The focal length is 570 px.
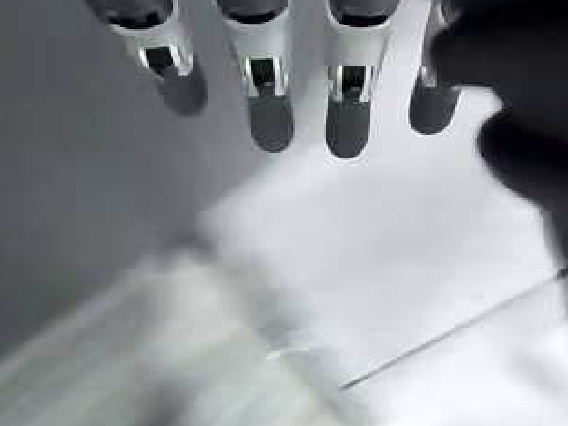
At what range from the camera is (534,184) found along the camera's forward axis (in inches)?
3.24

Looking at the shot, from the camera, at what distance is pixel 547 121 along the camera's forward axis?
7.6cm

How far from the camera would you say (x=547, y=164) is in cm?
7.9

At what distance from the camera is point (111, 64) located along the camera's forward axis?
267mm

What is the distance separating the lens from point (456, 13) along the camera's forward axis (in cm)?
7.8

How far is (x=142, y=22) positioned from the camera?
0.133 m

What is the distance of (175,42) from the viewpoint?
148 mm

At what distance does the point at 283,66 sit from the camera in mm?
168

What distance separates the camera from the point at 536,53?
6.8cm
